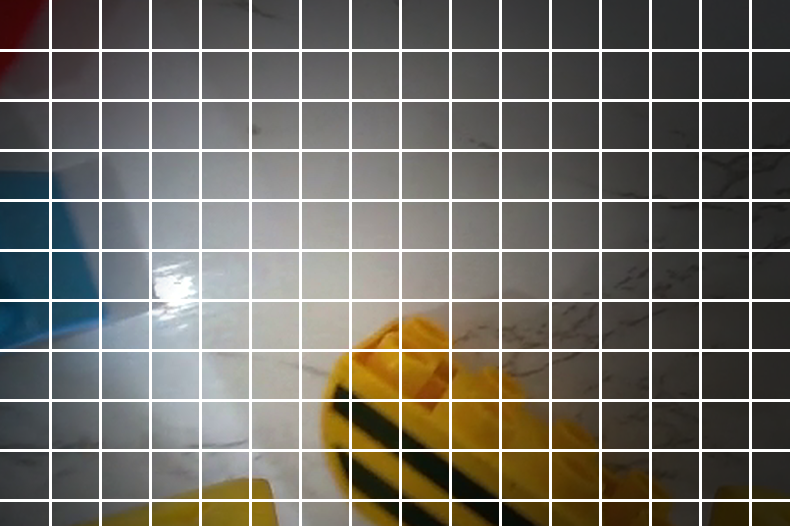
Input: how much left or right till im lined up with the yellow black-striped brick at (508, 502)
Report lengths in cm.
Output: 0.2 cm right
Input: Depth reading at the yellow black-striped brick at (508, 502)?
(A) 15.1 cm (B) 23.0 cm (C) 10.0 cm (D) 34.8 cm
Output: (C)
